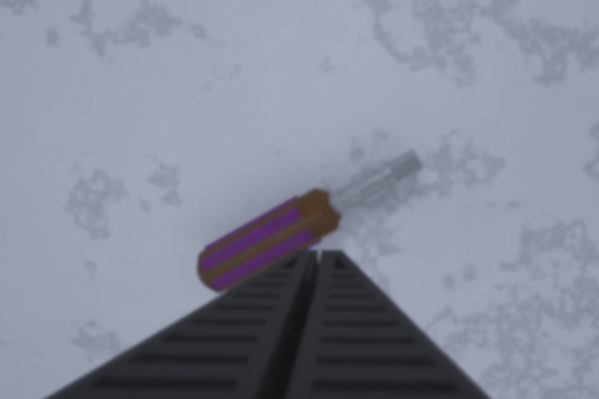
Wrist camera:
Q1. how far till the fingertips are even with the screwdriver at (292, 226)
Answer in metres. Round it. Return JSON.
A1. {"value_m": 0.04}

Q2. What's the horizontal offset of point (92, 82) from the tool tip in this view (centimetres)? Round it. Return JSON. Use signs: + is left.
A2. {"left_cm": 9}

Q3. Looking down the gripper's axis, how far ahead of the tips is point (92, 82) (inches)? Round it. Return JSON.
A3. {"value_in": 2}

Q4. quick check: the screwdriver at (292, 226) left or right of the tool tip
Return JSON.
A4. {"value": "left"}

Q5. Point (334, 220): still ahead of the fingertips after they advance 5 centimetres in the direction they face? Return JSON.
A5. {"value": false}

